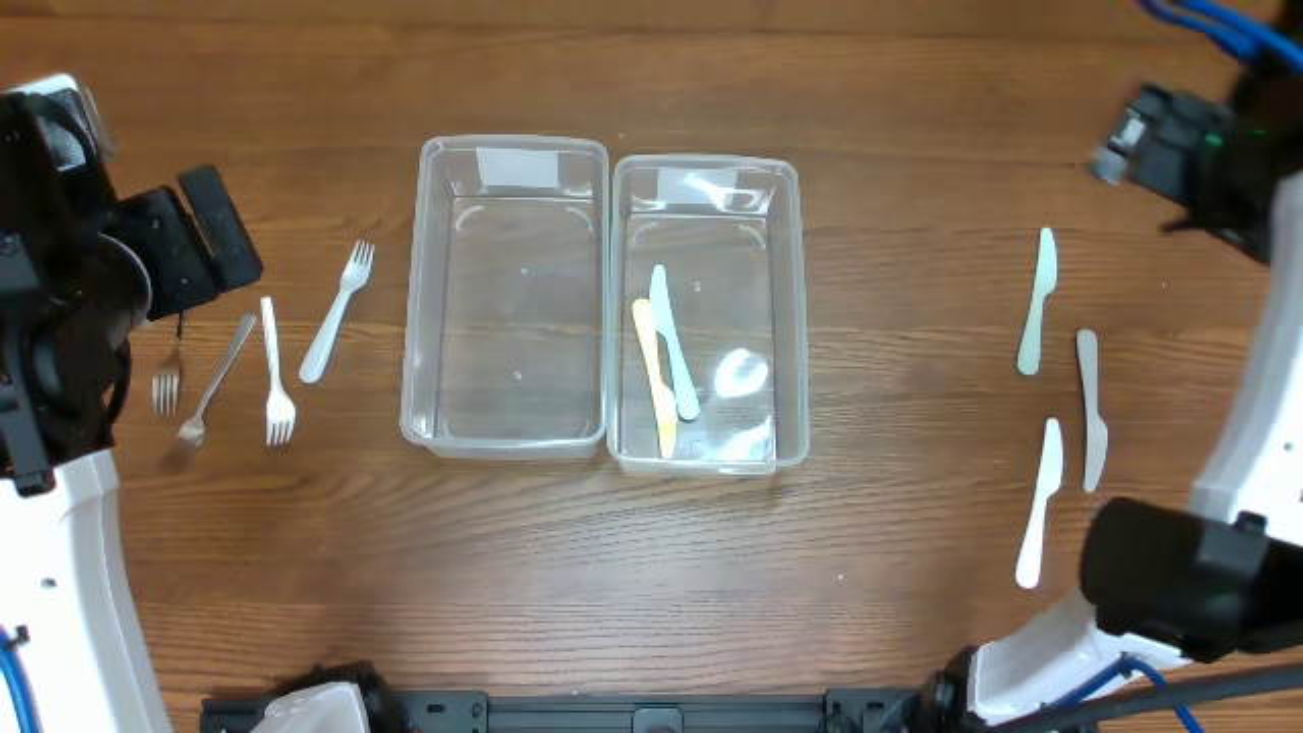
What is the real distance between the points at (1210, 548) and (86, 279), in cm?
52.8
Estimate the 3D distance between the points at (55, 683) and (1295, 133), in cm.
60.4
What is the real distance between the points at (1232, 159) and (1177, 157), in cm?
6.9
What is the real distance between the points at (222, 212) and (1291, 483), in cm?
56.2
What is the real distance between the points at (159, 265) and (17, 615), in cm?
21.9
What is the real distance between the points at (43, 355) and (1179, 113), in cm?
65.3
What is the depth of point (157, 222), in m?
0.496
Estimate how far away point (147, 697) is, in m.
0.382
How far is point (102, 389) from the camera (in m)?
0.373
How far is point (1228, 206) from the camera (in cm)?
58.7
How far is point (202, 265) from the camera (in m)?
0.509
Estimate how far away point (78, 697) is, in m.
0.348
